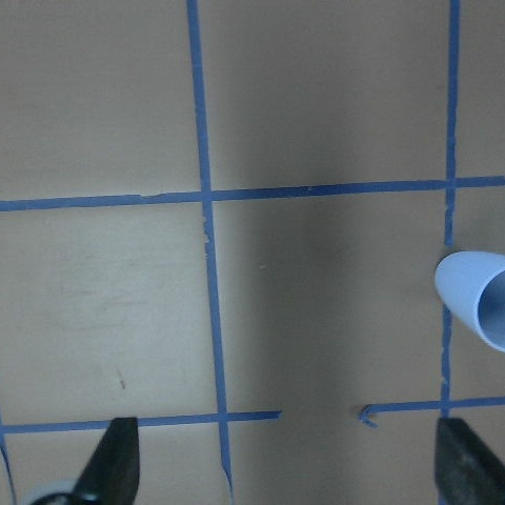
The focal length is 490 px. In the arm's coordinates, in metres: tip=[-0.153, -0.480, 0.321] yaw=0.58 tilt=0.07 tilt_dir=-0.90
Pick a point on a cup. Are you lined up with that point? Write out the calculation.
Cup: pixel (503, 288)
Going straight down, the gripper lands at: (258, 249)
Error right in the image ≈ 0.236 m
Error up in the image ≈ -0.038 m
Image right, in the arm's axes = (cos(yaw), sin(yaw)) = (cos(0.58), sin(0.58)) = (0.836, 0.548)
Image up, in the arm's axes = (-sin(yaw), cos(yaw)) = (-0.548, 0.836)
Move = error right × image right + error up × image up = 0.236 × (0.836, 0.548) + (-0.038) × (-0.548, 0.836) = (0.218, 0.098) m
Target = tip + move = (-0.153, -0.480) + (0.218, 0.098) = (0.065, -0.382) m
Distance to move = √(0.218² + 0.098²) = 0.239 m
Lined up (within 0.02 m)? 0.239 ≥ 0.02, so no
